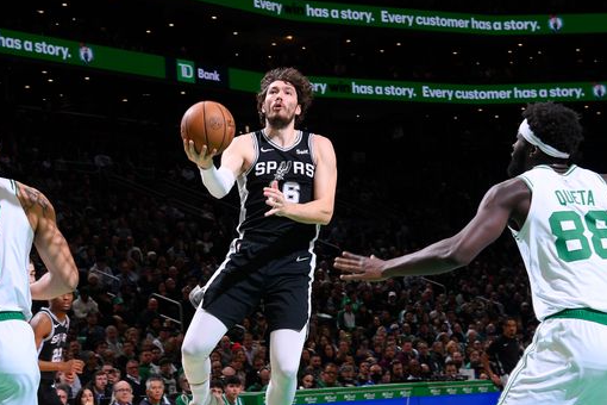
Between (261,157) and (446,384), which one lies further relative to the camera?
(446,384)

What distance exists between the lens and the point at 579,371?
5.06 metres

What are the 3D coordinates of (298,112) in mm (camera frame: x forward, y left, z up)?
(7623, 39, 627)

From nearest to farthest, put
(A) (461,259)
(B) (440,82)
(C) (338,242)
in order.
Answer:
(A) (461,259) < (C) (338,242) < (B) (440,82)

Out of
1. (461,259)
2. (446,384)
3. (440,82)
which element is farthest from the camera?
(440,82)

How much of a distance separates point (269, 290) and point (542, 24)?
104ft

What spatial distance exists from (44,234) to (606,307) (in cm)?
277

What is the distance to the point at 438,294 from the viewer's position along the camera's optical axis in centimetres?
2824

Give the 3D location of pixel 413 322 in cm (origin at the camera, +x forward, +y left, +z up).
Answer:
(2413, -243, -264)

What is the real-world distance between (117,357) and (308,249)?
9.45 m

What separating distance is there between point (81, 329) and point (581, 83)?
80.9 feet

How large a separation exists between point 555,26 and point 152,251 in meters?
20.0

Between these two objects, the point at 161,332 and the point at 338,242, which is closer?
the point at 161,332

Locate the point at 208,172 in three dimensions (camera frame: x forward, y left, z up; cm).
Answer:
(697, 61, 20)

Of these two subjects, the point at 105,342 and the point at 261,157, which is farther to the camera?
the point at 105,342

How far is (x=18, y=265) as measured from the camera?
533 centimetres

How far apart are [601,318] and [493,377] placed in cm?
1245

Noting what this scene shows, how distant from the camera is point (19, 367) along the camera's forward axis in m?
5.13

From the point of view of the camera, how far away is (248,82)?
108 feet

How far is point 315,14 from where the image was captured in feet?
113

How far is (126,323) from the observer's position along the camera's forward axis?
19116 millimetres

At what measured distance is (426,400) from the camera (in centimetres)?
1840

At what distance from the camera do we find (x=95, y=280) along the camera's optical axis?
19568 millimetres
